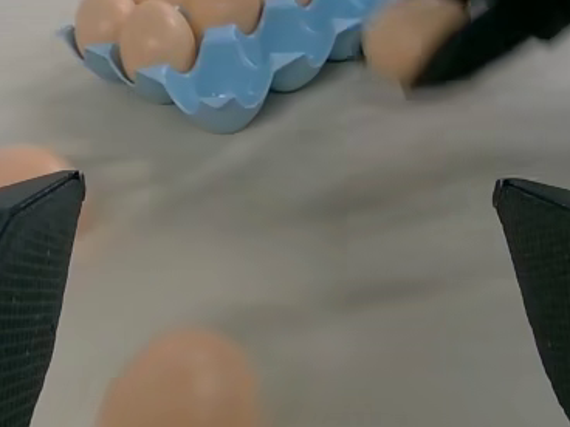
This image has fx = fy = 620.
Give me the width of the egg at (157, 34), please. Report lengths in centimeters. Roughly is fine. Roughly 4 cm.
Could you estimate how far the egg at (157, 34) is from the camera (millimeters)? Close to 304 mm.
